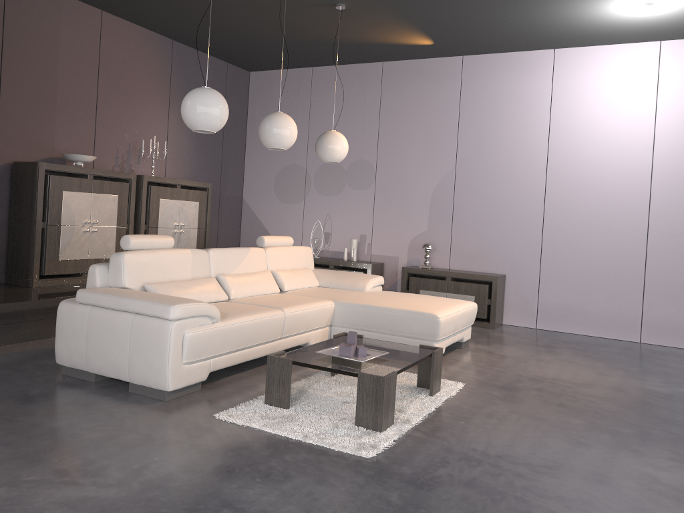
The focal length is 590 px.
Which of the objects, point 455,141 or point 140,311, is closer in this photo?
point 140,311

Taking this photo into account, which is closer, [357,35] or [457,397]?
[457,397]

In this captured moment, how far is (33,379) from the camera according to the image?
136 inches

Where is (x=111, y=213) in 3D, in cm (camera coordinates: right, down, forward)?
(-223, -13, 571)

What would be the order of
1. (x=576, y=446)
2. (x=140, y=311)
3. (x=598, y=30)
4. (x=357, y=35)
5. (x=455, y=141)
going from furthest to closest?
(x=455, y=141) > (x=357, y=35) > (x=598, y=30) > (x=140, y=311) > (x=576, y=446)

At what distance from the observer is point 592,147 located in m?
6.12

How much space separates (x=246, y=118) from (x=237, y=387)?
17.3ft

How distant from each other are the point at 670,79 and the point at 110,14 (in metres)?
5.65

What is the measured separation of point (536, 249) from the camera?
6.37 meters

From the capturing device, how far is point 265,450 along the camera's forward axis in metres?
2.62

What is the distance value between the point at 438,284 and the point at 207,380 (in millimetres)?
3359

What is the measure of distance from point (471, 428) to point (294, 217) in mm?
5022

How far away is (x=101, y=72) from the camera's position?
6008 millimetres

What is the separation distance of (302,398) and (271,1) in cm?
370

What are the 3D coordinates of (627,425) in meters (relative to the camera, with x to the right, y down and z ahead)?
(1.58, 1.10, 3.28)

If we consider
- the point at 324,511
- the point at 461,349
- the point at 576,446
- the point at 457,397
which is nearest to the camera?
the point at 324,511

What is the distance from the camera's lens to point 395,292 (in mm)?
5364

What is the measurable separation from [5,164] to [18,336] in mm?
1705

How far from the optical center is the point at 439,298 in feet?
17.0

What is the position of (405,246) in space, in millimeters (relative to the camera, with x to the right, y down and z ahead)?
(753, 225, 7058)

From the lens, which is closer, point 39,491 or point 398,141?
point 39,491

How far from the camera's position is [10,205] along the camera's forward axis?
5238 mm

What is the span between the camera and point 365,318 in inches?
182
